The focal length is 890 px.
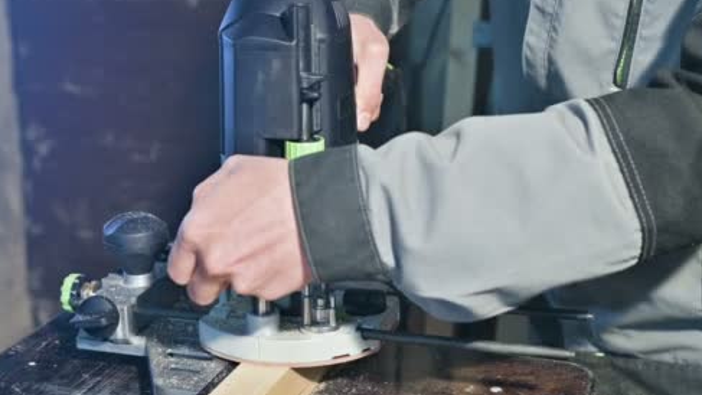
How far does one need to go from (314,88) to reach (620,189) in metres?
0.33

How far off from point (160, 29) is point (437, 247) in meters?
1.24

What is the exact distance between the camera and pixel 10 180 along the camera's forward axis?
2043mm

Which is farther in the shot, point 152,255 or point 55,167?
point 55,167

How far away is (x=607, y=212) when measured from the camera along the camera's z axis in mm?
733

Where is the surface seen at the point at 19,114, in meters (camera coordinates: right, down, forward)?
(-0.74, -0.18, 2.00)

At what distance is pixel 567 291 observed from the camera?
1.04 metres

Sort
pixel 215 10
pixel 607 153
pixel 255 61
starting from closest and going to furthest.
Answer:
1. pixel 607 153
2. pixel 255 61
3. pixel 215 10

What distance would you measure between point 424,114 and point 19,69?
89 cm

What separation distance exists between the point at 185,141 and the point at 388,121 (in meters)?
0.67

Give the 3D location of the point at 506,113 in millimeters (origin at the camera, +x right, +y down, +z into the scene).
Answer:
(204, -111, 1163)

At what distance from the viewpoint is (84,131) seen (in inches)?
77.1

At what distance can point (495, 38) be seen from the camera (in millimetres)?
1195

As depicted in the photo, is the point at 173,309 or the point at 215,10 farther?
the point at 215,10

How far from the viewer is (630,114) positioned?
29.3 inches

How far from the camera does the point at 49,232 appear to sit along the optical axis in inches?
81.0

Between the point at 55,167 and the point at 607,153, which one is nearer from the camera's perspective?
the point at 607,153

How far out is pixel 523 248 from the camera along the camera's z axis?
2.45ft

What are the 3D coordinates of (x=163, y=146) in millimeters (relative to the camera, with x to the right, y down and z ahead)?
(-397, -108, 1901)

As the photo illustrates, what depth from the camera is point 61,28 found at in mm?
1919

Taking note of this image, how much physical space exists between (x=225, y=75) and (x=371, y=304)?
1.01 ft

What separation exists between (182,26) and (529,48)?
1.02 meters

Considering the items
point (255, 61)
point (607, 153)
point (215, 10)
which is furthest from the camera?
point (215, 10)
